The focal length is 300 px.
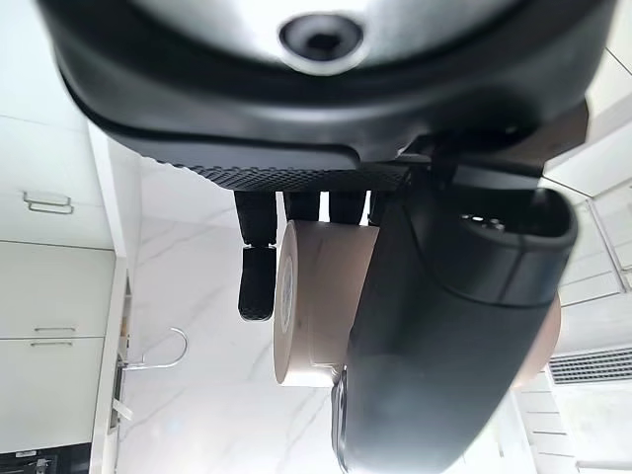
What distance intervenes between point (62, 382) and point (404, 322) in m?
1.544

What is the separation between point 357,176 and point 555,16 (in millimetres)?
47

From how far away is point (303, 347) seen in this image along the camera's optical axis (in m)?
0.093

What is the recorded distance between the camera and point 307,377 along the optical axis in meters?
0.095

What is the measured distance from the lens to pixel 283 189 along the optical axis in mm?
100

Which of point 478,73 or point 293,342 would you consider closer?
point 478,73

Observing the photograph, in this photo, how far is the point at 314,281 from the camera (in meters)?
0.099

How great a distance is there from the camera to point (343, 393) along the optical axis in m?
0.086

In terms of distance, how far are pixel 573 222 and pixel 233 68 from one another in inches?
2.66

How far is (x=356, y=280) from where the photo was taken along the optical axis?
0.328 ft

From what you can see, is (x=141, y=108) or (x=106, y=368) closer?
(x=141, y=108)

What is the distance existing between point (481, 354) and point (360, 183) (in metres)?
0.051

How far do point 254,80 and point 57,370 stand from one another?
1.555 m

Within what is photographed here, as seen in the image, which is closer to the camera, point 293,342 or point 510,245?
point 510,245

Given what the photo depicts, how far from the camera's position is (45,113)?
77.8 cm

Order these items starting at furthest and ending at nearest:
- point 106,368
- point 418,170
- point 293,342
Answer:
point 106,368, point 293,342, point 418,170

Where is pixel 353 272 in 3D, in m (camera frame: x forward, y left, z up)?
(0.102, -0.008, -0.008)

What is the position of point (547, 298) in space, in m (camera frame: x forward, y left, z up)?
(0.059, -0.043, -0.010)

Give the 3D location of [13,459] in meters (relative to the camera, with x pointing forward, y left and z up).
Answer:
(0.966, 1.074, -0.712)

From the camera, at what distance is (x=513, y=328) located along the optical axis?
61mm

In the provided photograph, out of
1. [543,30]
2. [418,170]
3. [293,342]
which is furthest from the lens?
[293,342]

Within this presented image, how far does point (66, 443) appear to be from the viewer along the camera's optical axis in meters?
1.054

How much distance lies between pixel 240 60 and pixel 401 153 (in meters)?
0.033
